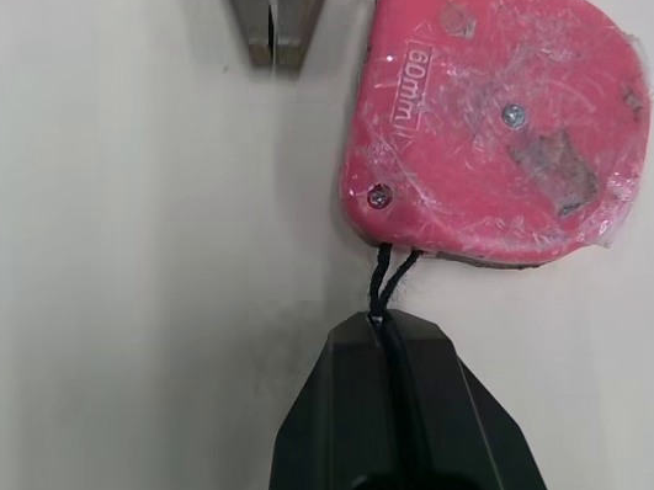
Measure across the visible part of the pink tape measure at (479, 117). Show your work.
Physical size ~ 5.9 cm
Opposite edges: (359, 93), (644, 150)
Apparent size = sqrt((644 - 359)**2 + (150 - 93)**2) = 291 px
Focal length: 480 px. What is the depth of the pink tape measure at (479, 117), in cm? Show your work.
Depth = focal length * physical size / apparent size = 480 * 5.9 / 291 = 9.7 cm
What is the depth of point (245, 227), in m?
0.104
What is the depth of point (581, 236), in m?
0.095
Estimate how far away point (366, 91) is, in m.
0.093
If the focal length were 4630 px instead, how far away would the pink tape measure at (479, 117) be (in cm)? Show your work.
Depth = focal length * physical size / apparent size = 4630 * 5.9 / 291 = 93.9 cm
